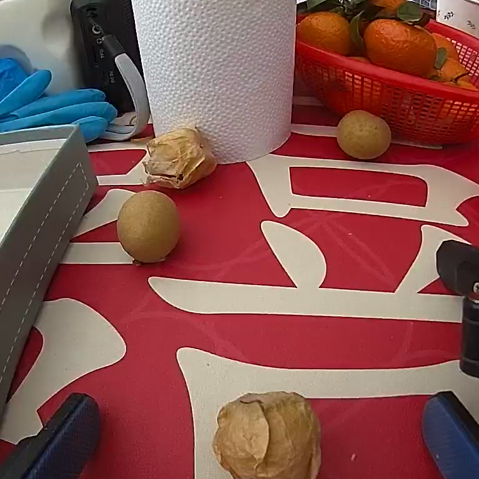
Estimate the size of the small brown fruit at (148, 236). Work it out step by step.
Actual size ≈ 2.7 cm
Opposite edges: (148, 190), (148, 262)
Apparent size = 262 - 190 = 72 px
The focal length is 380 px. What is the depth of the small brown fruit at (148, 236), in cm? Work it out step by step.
Distance = focal length · actual size / apparent size = 380 · 2.7 / 72 = 14.2 cm
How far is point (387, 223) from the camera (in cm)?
15.9
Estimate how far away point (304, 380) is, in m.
0.119
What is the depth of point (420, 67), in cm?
16.5
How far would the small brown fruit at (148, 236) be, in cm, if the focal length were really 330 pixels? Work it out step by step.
Distance = focal length · actual size / apparent size = 330 · 2.7 / 72 = 12.4 cm
